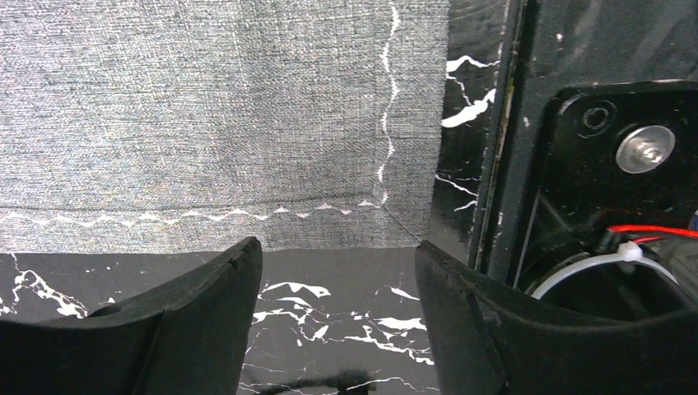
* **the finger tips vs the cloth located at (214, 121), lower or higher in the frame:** lower
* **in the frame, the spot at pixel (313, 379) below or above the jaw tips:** below
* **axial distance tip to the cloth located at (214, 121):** 3.3 cm
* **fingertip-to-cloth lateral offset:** 4.9 cm left
